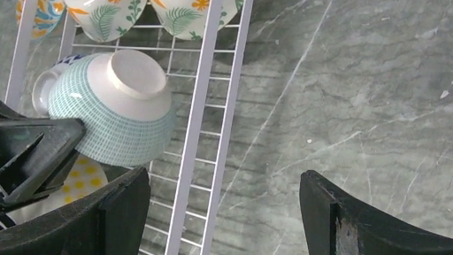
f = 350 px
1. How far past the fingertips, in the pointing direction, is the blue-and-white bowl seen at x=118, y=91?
12.3 centimeters in the pointing direction.
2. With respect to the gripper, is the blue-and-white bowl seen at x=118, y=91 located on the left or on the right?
It's left for the blue-and-white bowl seen at x=118, y=91.
